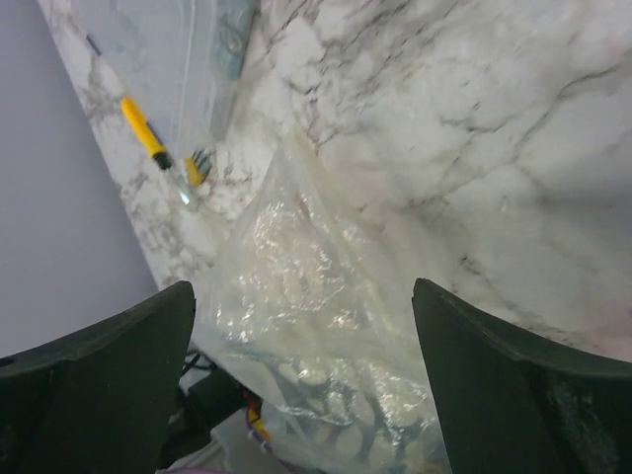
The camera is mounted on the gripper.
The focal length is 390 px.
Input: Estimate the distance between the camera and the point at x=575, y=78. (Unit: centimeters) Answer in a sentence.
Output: The distance between the lens and the point at x=575, y=78 is 13.6 cm.
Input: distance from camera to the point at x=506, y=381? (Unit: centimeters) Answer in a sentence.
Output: The point at x=506, y=381 has a depth from the camera of 7.6 cm.
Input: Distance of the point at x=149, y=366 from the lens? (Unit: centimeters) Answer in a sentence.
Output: From the viewpoint of this photo, the point at x=149, y=366 is 10.8 cm away.
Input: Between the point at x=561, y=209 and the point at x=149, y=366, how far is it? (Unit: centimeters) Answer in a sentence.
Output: The Euclidean distance from the point at x=149, y=366 to the point at x=561, y=209 measures 16.1 cm.
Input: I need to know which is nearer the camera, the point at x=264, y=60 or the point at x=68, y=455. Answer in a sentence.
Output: In the comparison between the point at x=264, y=60 and the point at x=68, y=455, the closer to the camera is the point at x=68, y=455.
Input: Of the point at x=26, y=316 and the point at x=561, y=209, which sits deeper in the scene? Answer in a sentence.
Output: Measured from the camera, the farther of the point at x=26, y=316 and the point at x=561, y=209 is the point at x=26, y=316.
